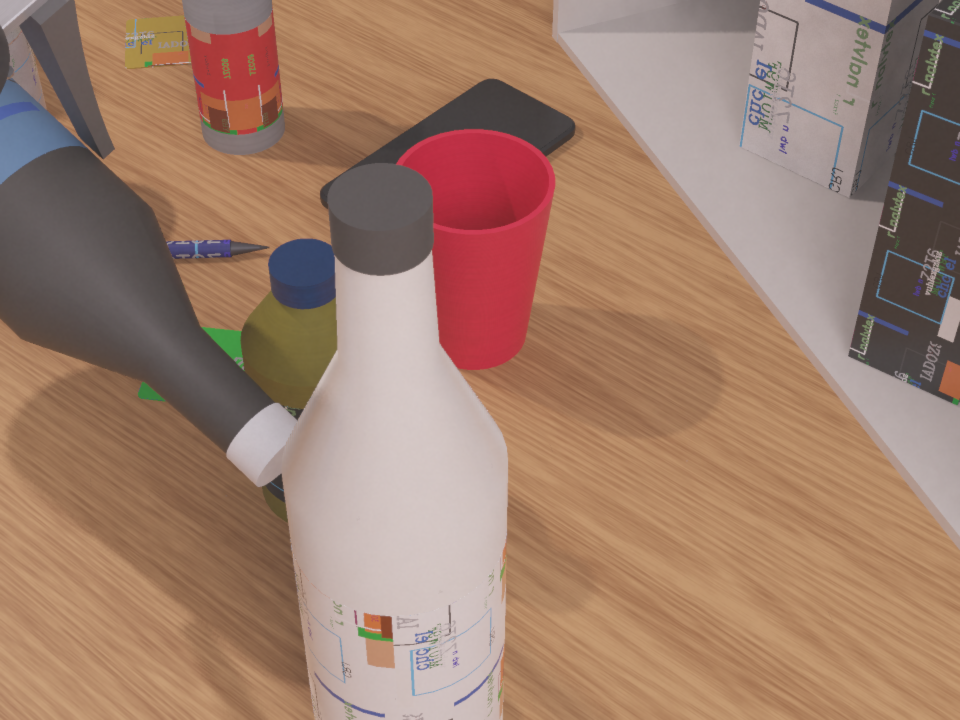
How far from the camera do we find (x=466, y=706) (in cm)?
59.7

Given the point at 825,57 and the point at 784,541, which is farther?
the point at 825,57

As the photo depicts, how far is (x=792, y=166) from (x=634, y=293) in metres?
0.135

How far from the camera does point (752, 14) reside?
3.415 feet

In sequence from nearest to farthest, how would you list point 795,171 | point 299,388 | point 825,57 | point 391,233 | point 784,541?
1. point 391,233
2. point 299,388
3. point 784,541
4. point 825,57
5. point 795,171

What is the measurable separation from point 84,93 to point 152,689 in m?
0.256

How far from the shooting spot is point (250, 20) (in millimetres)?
891

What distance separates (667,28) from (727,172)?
0.146 metres

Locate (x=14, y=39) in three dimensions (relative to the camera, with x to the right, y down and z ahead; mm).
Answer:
(-239, -165, 830)

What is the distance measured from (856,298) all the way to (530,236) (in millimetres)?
200

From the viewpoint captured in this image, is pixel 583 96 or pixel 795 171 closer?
pixel 795 171

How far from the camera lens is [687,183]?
3.027 ft

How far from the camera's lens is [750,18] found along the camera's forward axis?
3.405 ft

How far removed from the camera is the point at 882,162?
36.62 inches

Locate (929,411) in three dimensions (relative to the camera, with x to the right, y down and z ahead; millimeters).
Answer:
(223, 25, 800)

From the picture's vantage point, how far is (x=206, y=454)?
2.590 feet

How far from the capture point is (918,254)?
759 millimetres
